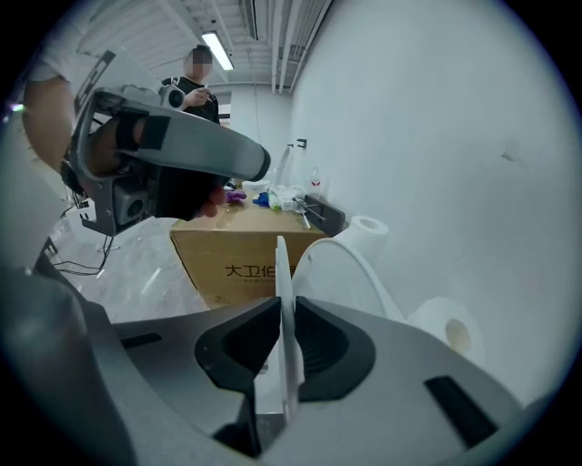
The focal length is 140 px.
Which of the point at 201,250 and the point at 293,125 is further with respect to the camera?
the point at 293,125

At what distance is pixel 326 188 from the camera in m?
0.898

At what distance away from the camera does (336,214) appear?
497 millimetres

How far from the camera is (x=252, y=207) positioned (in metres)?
0.718

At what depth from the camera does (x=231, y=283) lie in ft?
2.118

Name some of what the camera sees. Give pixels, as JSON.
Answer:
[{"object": "toilet seat", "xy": [283, 265]}, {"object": "white ring", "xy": [350, 272]}]

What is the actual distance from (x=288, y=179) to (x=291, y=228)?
2.600ft

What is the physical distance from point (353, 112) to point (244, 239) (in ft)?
2.620

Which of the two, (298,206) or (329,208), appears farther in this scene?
(298,206)

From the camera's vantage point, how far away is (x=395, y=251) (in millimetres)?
367

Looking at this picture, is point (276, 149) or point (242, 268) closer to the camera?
point (242, 268)

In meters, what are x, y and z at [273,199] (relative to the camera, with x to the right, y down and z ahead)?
(-0.095, -0.169, 0.722)

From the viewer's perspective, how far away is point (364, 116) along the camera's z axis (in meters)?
0.457

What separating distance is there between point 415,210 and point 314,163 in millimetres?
1018

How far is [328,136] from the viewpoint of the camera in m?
0.830

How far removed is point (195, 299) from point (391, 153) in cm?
134.9

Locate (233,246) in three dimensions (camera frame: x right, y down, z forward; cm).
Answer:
(-23.1, 5.9, 52.5)

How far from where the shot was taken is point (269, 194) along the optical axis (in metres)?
0.785
